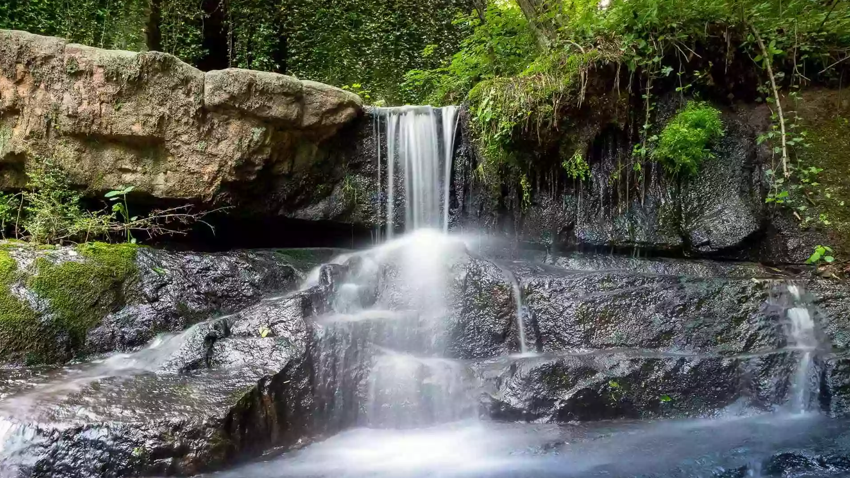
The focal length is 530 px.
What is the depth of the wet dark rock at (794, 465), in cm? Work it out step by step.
Opposite edges: (764, 471), (817, 460)
True size: about 31.0 cm
Size in pixels = sqrt((817 - 764)^2 + (471 - 460)^2) = 54 px
Depth = focal length * true size / size in pixels = 530 * 31.0 / 54 = 304.3 cm
